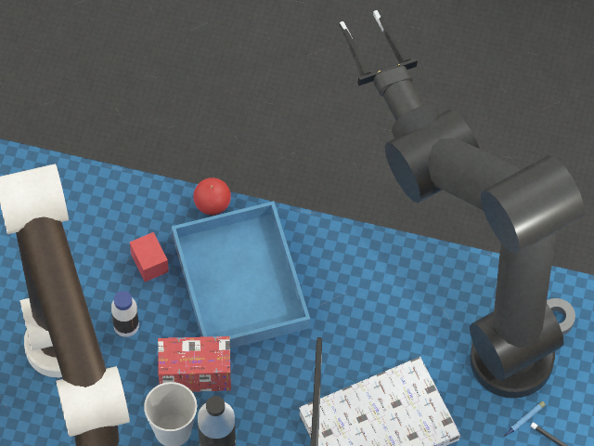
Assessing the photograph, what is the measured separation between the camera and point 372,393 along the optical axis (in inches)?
172.65

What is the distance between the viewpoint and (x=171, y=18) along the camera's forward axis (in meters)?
5.663

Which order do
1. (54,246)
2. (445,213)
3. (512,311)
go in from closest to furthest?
1. (54,246)
2. (512,311)
3. (445,213)

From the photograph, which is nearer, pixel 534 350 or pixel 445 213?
pixel 534 350

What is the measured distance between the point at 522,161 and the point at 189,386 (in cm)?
135.8

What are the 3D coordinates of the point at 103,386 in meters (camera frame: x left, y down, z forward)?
(0.283, 0.240, 3.883)

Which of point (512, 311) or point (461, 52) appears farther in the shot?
point (461, 52)

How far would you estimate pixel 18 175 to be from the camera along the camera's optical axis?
12.691 ft

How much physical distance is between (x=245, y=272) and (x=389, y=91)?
0.481m

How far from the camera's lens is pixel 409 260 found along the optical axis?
4522 millimetres

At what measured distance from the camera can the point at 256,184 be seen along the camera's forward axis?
18.009 feet

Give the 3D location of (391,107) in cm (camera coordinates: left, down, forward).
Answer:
(-14.9, -18.3, 420.6)

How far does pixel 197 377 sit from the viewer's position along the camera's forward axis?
4360mm

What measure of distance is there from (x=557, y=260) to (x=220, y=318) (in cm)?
115.7

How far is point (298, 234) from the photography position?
4.543 m

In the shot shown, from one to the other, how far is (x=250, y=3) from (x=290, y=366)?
56.57 inches

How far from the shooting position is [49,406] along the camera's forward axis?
14.438 ft
